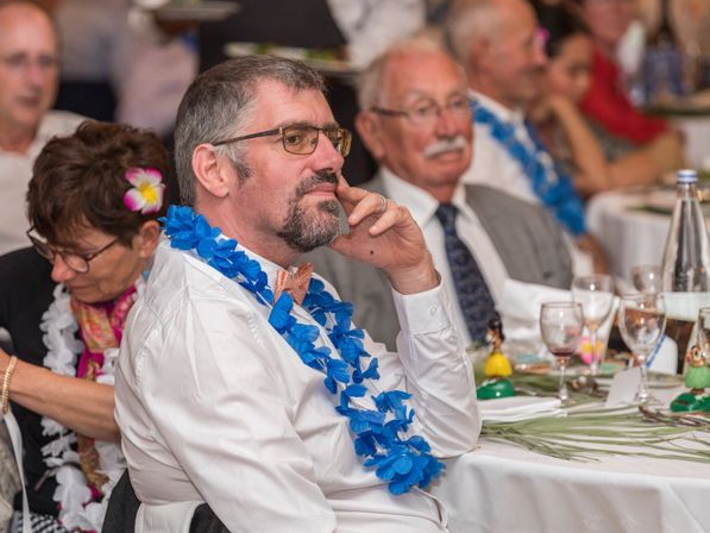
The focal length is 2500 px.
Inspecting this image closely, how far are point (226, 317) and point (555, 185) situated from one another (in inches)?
211

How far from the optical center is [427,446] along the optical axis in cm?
435

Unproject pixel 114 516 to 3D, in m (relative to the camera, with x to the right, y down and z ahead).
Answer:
(-0.41, 0.43, 4.25)

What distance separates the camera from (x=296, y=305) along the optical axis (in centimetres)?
446

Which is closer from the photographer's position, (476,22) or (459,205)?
(459,205)

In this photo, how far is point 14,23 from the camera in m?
7.84

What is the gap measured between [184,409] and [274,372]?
24 centimetres

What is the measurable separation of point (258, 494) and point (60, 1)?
8.50m

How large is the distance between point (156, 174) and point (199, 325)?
122 centimetres

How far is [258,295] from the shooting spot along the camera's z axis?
4180 millimetres

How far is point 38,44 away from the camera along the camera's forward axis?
784 cm

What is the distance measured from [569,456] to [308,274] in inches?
24.4

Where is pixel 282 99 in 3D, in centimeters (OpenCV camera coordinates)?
(-12, -28, 426)

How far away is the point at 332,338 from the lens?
4.48 metres

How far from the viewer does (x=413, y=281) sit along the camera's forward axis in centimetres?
452

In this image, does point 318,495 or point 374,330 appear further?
point 374,330

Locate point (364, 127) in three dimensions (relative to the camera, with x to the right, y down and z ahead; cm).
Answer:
(3, -40, 728)

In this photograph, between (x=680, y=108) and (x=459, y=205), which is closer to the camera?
(x=459, y=205)

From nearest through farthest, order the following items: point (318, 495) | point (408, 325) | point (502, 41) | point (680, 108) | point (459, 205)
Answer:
point (318, 495) < point (408, 325) < point (459, 205) < point (502, 41) < point (680, 108)

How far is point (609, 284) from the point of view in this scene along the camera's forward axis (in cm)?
524

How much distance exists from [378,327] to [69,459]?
1.65 m

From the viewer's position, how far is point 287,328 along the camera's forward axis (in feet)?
13.6

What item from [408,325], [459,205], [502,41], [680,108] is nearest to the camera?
[408,325]
